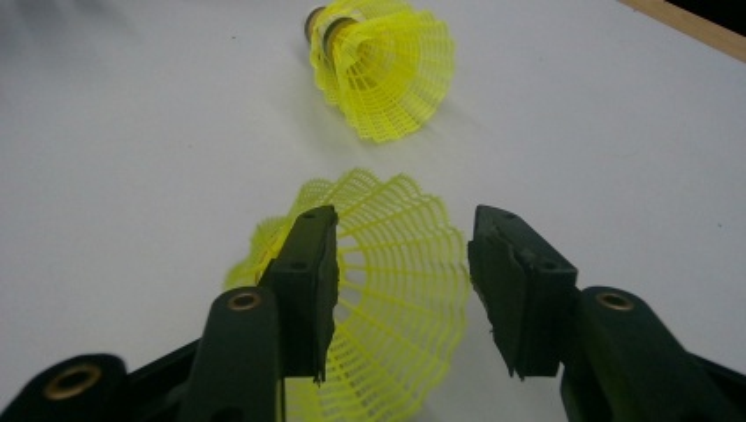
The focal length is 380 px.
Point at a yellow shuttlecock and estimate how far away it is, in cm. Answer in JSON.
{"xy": [363, 81], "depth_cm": 22.0}
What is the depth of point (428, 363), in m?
0.13
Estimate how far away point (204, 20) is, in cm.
26.5
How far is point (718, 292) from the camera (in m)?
0.17
